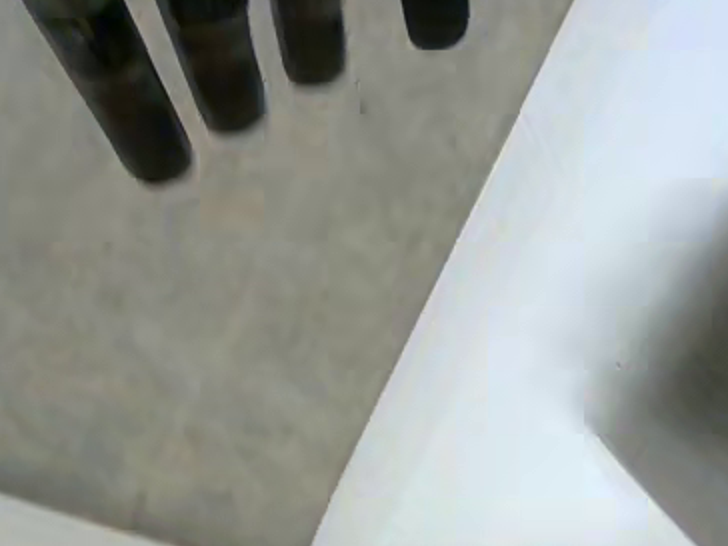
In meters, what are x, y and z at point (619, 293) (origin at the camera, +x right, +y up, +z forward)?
(0.097, -0.007, 0.290)

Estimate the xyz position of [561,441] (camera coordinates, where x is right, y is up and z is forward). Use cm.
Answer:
(7.3, -6.3, 28.3)

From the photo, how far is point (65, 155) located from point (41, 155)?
15mm

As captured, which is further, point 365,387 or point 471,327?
point 365,387

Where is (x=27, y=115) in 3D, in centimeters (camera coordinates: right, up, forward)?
(-21.5, 10.0, 54.5)

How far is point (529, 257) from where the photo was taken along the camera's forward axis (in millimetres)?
407

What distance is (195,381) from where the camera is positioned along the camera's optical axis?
0.592 meters

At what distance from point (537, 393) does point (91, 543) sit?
0.393 meters

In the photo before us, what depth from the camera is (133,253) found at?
0.569m

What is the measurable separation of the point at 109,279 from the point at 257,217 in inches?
4.38

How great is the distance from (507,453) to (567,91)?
9.62 inches

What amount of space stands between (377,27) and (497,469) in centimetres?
33.4

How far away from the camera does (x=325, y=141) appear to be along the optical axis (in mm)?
561

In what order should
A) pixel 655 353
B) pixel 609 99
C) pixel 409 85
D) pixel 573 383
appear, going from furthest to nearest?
pixel 409 85
pixel 609 99
pixel 573 383
pixel 655 353

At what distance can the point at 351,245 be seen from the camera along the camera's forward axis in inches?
22.73

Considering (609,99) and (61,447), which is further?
(61,447)

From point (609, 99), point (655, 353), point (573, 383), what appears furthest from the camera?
point (609, 99)

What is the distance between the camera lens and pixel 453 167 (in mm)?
570

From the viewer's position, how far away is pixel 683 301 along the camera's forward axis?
244mm

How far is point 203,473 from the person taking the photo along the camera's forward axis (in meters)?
0.608

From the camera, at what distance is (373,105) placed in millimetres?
558

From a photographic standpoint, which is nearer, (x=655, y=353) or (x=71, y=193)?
(x=655, y=353)

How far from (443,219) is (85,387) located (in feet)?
0.938
